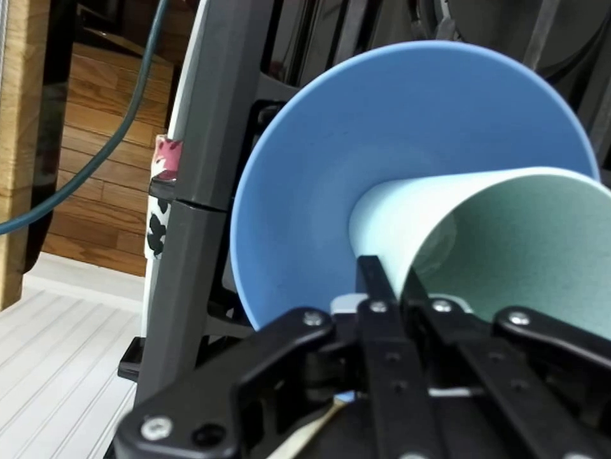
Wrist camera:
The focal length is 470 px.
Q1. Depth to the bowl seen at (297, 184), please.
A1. The bowl seen at (297, 184) sits 248 millimetres from the camera.

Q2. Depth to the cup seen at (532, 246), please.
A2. The cup seen at (532, 246) sits 193 millimetres from the camera.

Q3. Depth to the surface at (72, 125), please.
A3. The surface at (72, 125) sits 1166 millimetres from the camera.

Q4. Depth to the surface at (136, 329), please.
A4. The surface at (136, 329) sits 1015 millimetres from the camera.

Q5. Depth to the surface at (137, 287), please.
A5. The surface at (137, 287) sits 1191 millimetres from the camera.

